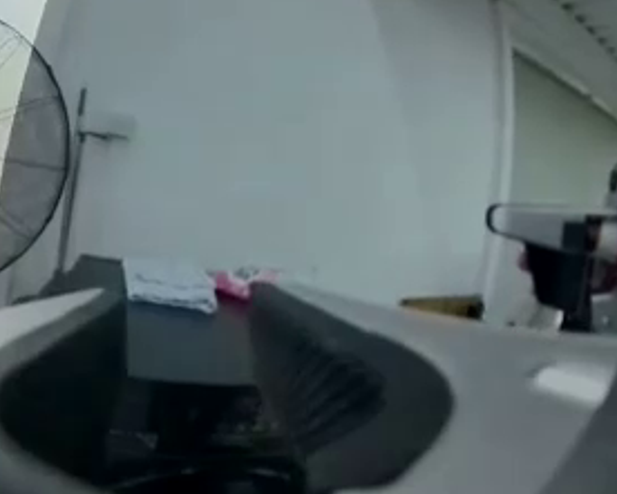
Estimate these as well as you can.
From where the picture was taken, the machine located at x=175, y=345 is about 55.7 centimetres away.
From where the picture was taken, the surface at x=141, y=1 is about 84.0 centimetres away.
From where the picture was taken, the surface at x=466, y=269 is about 195.8 centimetres away.
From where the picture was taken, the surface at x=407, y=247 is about 168.6 centimetres away.
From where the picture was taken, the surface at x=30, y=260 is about 90.0 centimetres away.
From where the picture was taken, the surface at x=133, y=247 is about 108.2 centimetres away.
